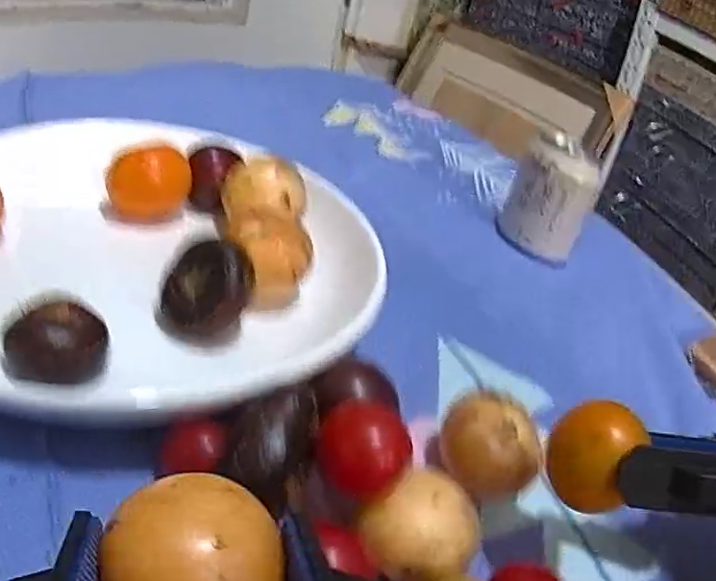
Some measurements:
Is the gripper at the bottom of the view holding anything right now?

Yes, a round, tan-orange item that looks like a fruit or vegetable sits between its dark jaws.

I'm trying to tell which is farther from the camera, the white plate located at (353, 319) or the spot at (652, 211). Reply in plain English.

The spot at (652, 211) is deeper.

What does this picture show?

It shows a table with a blue cloth, where round fruit- or vegetable-like items lie on a white plate and beside it, with dark gripper parts reaching in.

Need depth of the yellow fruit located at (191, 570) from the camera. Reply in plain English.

0.093 m or so.

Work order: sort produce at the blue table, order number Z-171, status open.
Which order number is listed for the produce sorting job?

Order number Z-171

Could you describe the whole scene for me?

A blue cloth covers a table that holds a white plate with orange, tan and dark round items on it, and more red, tan and dark ones are gathered beside the plate. A pale can-like container stands farther back on the cloth, and dark gripper parts show near the bottom and right edges. Behind the table are a leaning frame-like object and some dark patterned boxes or drawers on shelving.

